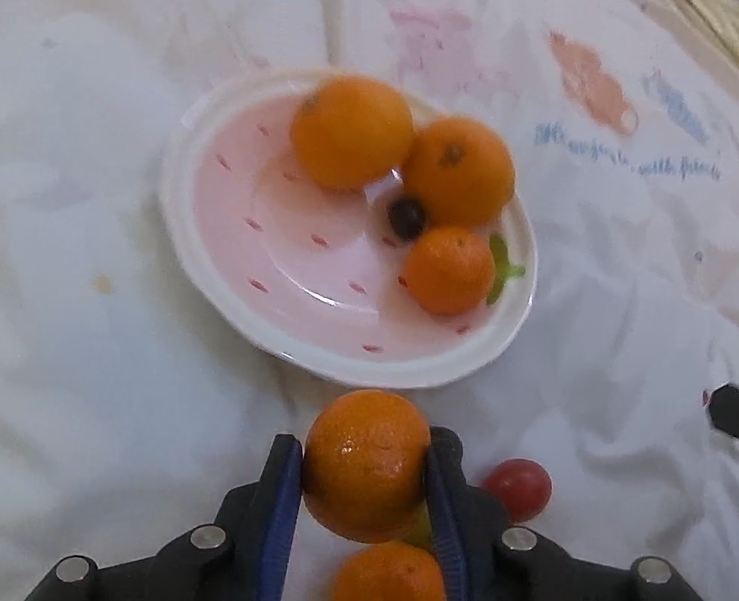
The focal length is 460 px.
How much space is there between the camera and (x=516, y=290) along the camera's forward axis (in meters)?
0.23

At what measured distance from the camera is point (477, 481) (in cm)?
19.9

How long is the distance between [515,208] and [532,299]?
62 mm

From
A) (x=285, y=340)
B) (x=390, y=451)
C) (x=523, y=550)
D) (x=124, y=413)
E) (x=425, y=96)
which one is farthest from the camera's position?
(x=425, y=96)

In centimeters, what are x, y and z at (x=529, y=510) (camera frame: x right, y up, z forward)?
(7.3, -9.4, 18.4)

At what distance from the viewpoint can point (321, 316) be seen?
210mm

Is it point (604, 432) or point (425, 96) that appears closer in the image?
point (604, 432)

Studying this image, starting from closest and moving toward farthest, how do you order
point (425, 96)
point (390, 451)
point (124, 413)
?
point (390, 451)
point (124, 413)
point (425, 96)

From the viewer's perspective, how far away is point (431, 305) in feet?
0.72

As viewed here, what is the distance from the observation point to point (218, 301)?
0.17m

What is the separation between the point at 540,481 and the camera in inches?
7.37

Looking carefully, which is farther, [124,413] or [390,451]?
[124,413]

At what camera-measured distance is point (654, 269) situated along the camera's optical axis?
297 mm

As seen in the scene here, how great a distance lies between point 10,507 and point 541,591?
0.18 metres

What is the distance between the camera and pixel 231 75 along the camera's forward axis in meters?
0.25

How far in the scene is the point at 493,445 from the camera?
0.21 metres

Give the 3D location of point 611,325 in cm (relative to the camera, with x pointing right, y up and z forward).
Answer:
(15.1, -1.3, 25.8)

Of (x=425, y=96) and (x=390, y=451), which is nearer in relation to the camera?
(x=390, y=451)

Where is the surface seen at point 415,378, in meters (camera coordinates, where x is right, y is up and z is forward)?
(0.019, -0.032, 0.188)

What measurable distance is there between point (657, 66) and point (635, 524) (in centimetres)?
56.8

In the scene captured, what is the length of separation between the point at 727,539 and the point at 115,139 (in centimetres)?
45.2

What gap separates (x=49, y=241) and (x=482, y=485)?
0.22 metres

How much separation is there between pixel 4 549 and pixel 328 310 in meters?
0.18
